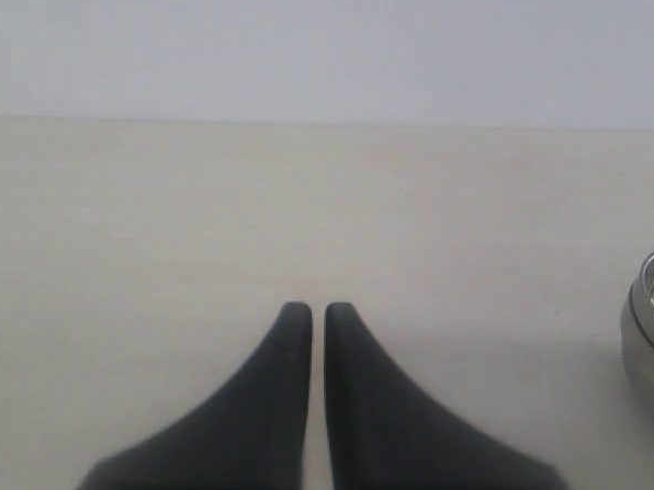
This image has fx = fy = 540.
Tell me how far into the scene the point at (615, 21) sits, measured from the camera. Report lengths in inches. 23.3 in.
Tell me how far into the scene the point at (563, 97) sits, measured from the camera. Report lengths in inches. 25.4 in.
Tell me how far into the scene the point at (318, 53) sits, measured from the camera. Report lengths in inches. 24.5 in.
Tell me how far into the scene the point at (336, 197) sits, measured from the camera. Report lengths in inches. 21.0 in.
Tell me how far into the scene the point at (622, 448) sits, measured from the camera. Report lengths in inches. 12.2 in.
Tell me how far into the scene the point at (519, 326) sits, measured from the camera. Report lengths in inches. 15.4 in.
